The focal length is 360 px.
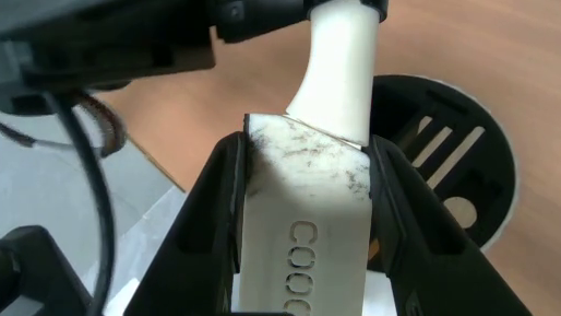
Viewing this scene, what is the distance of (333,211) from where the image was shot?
0.126 metres

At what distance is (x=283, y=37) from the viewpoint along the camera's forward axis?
64.5 cm

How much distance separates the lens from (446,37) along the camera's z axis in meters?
0.570

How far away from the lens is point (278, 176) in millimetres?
127

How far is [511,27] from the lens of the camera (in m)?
0.553

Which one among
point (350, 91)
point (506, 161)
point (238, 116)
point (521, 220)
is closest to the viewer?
point (350, 91)

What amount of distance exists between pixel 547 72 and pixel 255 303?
1.825ft

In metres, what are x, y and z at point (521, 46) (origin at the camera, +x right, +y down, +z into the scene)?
(0.359, -0.167, 0.528)

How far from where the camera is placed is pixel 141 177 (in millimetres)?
1296

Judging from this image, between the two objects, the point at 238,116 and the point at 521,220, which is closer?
the point at 521,220

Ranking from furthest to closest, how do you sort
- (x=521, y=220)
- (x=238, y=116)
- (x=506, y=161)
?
(x=238, y=116), (x=521, y=220), (x=506, y=161)

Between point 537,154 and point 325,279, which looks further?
point 537,154

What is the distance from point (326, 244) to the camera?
0.417 feet

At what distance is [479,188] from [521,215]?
242 millimetres

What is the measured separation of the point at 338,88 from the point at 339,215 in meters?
0.045

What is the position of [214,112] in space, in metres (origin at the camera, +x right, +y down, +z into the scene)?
(-0.109, -0.076, 0.586)

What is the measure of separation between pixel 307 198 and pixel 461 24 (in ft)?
1.912

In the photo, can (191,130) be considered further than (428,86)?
Yes

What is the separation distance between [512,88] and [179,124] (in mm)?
501

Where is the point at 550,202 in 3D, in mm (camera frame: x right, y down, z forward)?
(310, 51, 407)

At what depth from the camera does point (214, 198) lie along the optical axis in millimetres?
103

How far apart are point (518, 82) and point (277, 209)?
1.683 feet

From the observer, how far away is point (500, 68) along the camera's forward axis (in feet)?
1.689
